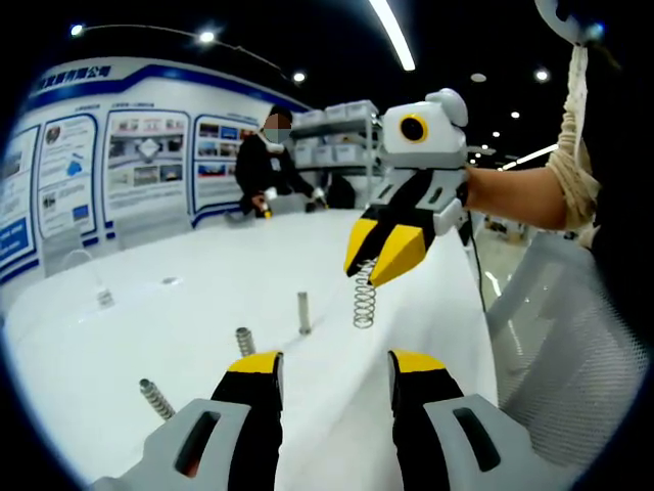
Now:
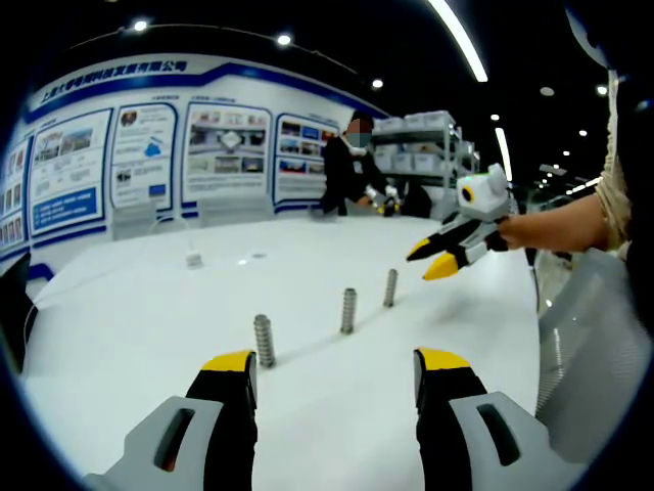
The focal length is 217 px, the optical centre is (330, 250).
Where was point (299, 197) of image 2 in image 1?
[219, 202]
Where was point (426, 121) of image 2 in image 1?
[348, 111]
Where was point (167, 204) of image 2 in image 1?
[91, 226]
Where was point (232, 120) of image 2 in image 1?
[150, 126]
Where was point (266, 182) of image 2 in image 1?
[185, 190]
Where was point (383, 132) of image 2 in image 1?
[303, 126]
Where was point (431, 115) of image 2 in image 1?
[353, 105]
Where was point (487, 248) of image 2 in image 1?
moved
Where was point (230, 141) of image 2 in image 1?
[148, 150]
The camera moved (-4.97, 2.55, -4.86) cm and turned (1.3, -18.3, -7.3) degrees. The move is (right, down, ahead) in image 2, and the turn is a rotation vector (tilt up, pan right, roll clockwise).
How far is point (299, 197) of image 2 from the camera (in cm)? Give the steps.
In image 1: (219, 202)
Lens distortion: too large to triangulate
Depth by eye ≈ 251.6 cm
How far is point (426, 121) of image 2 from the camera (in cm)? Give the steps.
In image 1: (348, 111)
Lens distortion: too large to triangulate
Depth by eye ≈ 211.1 cm
